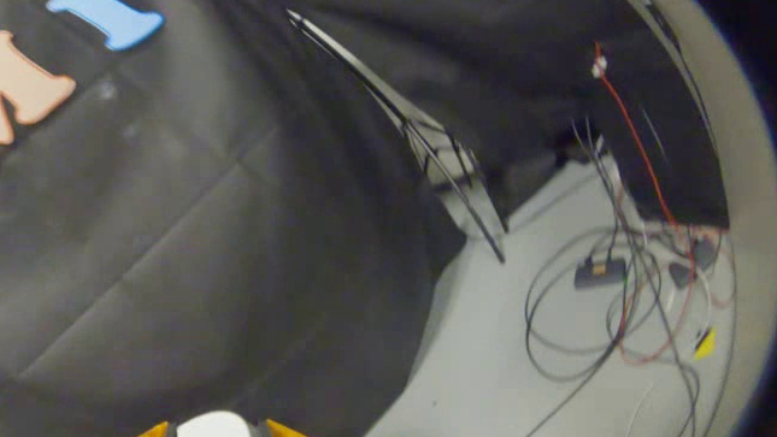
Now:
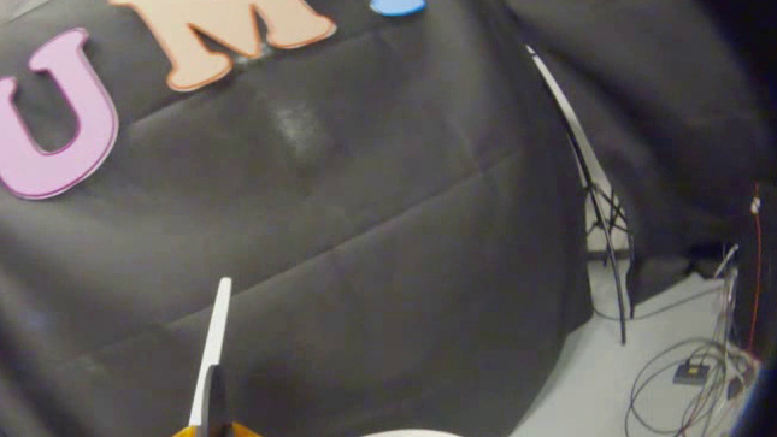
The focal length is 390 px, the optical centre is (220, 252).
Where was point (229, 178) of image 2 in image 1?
[15, 252]
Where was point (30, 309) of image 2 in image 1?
out of view
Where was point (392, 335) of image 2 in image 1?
[200, 338]
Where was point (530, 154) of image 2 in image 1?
[291, 126]
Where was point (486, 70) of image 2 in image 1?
[217, 66]
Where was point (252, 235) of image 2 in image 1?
[54, 288]
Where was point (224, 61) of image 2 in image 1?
out of view
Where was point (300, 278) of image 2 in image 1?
[95, 314]
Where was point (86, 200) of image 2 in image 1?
out of view
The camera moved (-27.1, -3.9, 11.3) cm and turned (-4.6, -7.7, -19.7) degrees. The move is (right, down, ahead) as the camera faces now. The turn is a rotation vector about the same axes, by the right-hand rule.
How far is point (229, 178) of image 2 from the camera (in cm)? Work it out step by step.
In image 1: (15, 252)
Lens distortion: too large to triangulate
Estimated depth ≈ 57.0 cm
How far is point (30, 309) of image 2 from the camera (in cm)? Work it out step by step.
In image 1: out of view, so can't triangulate
Estimated depth ≈ 59.8 cm
